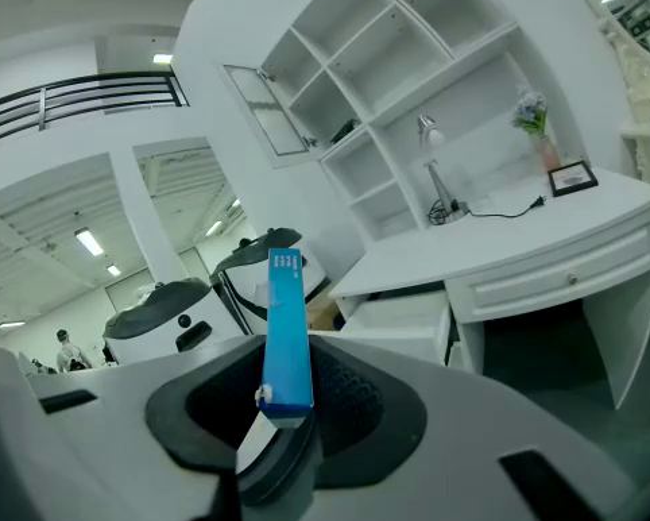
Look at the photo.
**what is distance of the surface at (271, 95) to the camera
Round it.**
The camera is 0.77 m from the surface at (271, 95).

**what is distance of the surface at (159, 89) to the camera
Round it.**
The camera is 1.40 m from the surface at (159, 89).

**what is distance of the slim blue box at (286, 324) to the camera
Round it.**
The camera is 0.10 m from the slim blue box at (286, 324).

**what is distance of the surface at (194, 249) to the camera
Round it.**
The camera is 4.74 m from the surface at (194, 249).

